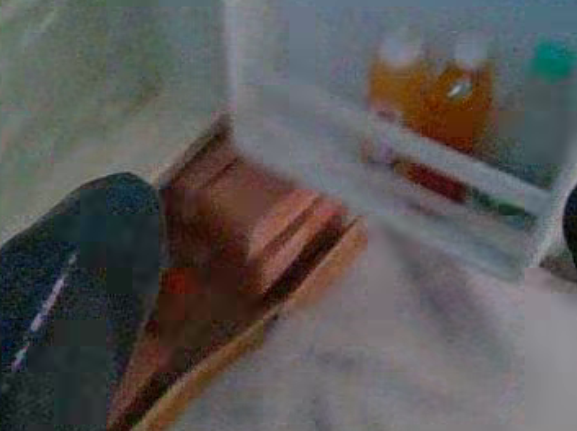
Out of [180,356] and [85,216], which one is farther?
[180,356]

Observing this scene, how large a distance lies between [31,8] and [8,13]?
0.071ft

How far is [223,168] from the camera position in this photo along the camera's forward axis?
0.805m

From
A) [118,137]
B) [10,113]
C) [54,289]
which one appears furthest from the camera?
[118,137]

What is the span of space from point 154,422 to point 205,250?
220 millimetres

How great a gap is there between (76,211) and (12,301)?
0.018 meters

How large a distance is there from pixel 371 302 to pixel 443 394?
154mm

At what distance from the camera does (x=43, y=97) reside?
0.575m

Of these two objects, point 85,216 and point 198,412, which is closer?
point 85,216

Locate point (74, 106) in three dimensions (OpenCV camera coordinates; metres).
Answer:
(-0.194, -0.099, 0.604)

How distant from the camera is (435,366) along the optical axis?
2.863 ft

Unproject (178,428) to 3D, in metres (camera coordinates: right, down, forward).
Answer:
(-0.130, 0.254, 0.811)

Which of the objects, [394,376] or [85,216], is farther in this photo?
[394,376]

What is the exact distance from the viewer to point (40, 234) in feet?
0.256

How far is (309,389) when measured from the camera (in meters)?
0.849

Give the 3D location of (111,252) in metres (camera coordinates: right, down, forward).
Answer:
(-0.022, 0.004, 0.083)

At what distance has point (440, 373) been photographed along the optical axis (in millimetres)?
867

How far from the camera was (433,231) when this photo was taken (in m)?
0.575

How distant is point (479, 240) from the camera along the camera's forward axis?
1.807 feet

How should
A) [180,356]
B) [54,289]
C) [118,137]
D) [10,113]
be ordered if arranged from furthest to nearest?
1. [180,356]
2. [118,137]
3. [10,113]
4. [54,289]

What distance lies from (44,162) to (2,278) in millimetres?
555

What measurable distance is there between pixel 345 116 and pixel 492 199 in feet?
0.466

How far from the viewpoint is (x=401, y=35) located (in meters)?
0.494
